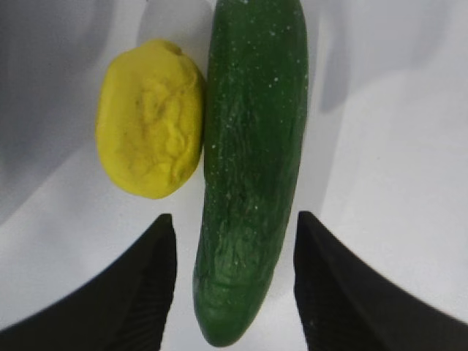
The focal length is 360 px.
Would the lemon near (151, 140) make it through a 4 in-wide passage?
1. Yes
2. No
1. Yes
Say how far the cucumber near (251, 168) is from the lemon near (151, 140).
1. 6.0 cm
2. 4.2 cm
2. 4.2 cm
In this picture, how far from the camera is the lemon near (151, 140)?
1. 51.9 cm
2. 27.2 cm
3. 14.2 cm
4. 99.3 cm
3. 14.2 cm
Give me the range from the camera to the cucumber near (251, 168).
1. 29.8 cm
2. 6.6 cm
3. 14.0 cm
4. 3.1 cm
3. 14.0 cm
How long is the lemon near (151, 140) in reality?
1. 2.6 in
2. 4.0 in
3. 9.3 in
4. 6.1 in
1. 2.6 in
